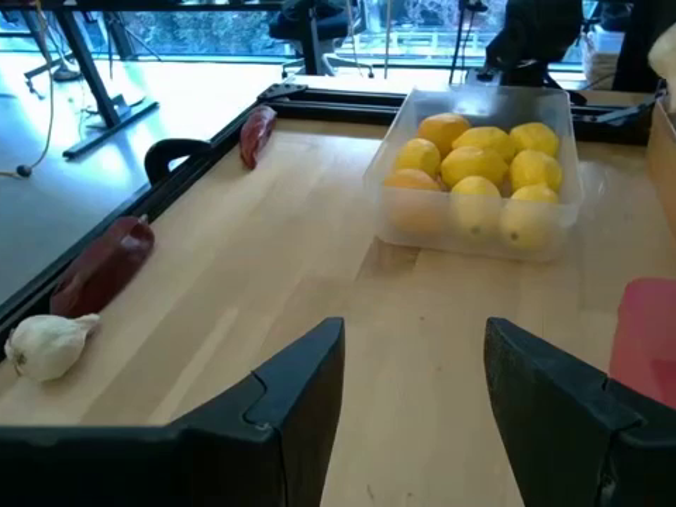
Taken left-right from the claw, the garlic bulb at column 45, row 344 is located 242 mm left.
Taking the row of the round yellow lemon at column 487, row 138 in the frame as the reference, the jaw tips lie below it.
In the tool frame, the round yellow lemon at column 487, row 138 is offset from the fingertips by 108 mm right, 8 mm up and 413 mm forward.
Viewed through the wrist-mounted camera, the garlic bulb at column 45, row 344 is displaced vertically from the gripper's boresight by 109 mm down.
